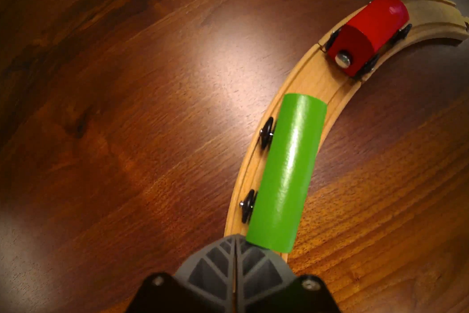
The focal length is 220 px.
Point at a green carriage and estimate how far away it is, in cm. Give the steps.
Location: (287, 171)
Edge pixels: (261, 246), (301, 94)
Span in pixels = √((301 - 261)² + (246 - 94)²) = 157 px
Actual span ≈ 7.6 cm
Distance from the camera = focal length · actual span / span in pixels = 220 · 7.6 / 157 = 10.6 cm
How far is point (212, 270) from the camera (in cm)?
8.8
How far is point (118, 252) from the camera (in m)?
0.146
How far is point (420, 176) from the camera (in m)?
0.135
